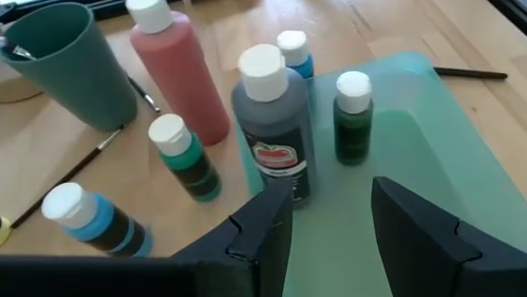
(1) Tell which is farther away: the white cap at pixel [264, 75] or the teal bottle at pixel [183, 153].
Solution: The teal bottle, by depth.
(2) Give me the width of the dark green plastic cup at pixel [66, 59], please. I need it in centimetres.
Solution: Something like 7.8 cm.
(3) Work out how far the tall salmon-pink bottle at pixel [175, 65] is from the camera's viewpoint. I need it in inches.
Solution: Roughly 10.9 in.
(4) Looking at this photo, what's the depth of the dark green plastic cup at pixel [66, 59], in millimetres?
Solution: Estimated at 299 mm.
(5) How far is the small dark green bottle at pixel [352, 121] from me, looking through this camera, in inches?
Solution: It's 11.0 in away.
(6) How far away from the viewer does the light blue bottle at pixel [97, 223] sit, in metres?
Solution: Its depth is about 0.246 m.
